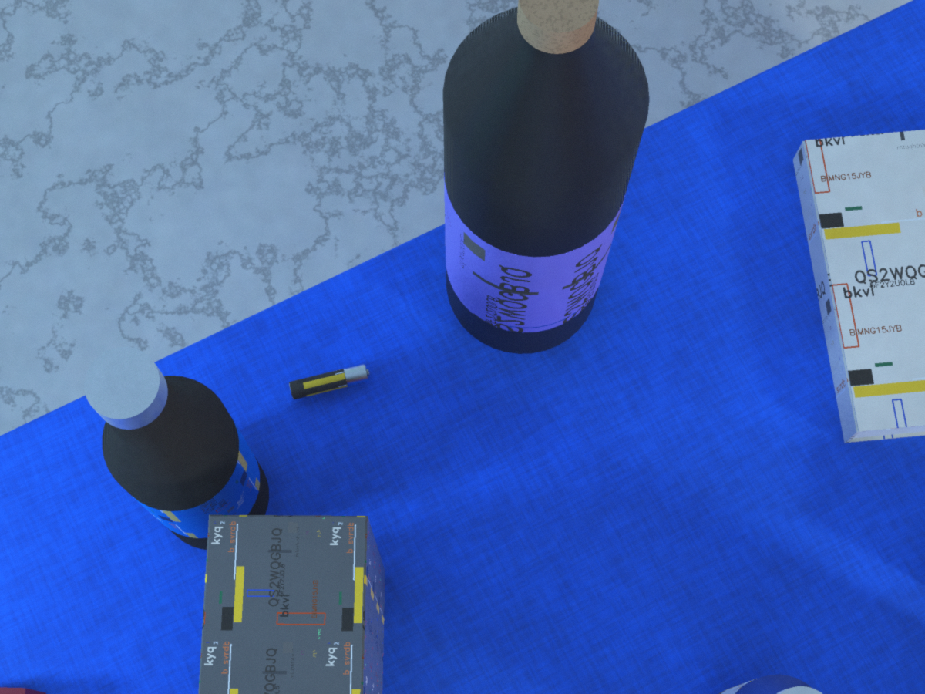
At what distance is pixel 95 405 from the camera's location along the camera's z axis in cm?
56.4

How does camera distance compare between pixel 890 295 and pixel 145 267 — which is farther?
pixel 145 267

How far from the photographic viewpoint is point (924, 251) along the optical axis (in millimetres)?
804

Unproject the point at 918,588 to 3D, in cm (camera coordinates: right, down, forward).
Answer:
(24.9, 13.2, 77.4)

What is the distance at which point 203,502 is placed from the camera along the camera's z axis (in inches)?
26.29

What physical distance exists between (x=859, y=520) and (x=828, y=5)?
1164 millimetres

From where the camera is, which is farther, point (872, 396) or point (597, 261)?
point (872, 396)

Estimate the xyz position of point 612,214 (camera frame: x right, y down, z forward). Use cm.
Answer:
(7.0, -6.1, 65.9)

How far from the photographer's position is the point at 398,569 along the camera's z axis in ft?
2.546

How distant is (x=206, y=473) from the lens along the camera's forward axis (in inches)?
25.34

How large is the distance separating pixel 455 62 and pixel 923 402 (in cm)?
34.6

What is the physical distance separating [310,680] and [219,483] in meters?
0.111

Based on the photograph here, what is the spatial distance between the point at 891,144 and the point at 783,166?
0.206ft

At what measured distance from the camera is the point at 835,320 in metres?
0.793

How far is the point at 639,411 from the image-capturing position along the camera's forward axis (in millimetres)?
803

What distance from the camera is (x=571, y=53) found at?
1.777ft

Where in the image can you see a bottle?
(173, 445)
